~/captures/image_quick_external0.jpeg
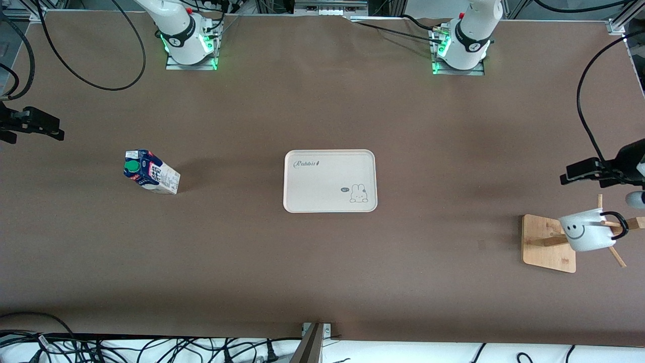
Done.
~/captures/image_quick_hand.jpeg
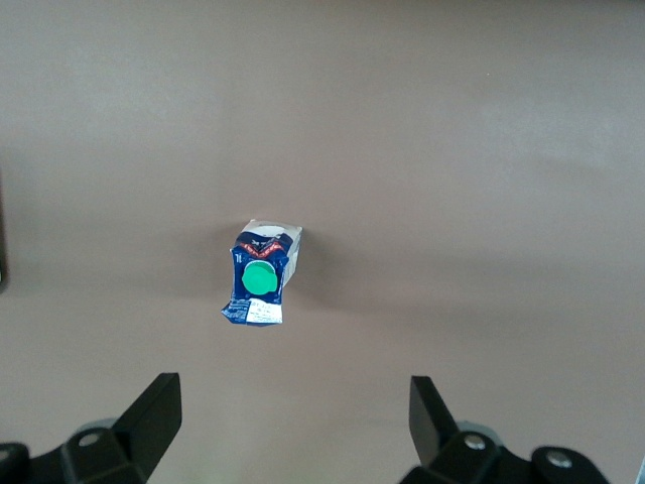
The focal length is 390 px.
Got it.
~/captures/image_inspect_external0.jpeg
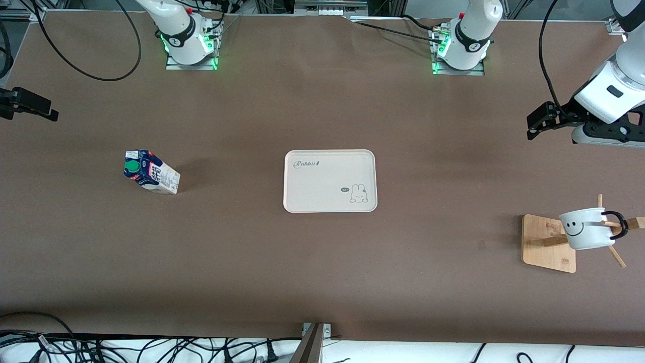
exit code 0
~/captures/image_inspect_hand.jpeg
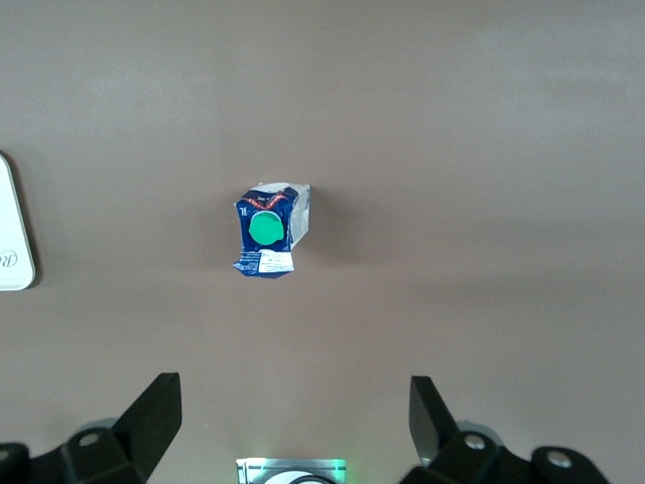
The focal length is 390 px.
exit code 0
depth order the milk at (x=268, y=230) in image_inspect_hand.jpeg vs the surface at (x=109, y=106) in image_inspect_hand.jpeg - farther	The surface at (x=109, y=106) in image_inspect_hand.jpeg.
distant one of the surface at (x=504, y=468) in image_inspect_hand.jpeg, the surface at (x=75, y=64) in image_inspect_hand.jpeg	The surface at (x=75, y=64) in image_inspect_hand.jpeg.
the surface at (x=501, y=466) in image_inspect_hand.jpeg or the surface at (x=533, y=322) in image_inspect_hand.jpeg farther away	The surface at (x=533, y=322) in image_inspect_hand.jpeg.
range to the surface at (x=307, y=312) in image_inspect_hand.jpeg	62 cm.
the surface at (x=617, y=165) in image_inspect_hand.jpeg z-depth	55 cm.
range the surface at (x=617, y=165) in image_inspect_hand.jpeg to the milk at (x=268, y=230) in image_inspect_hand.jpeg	51 cm.
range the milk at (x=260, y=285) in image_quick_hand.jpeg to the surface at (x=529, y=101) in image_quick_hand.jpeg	45 cm.
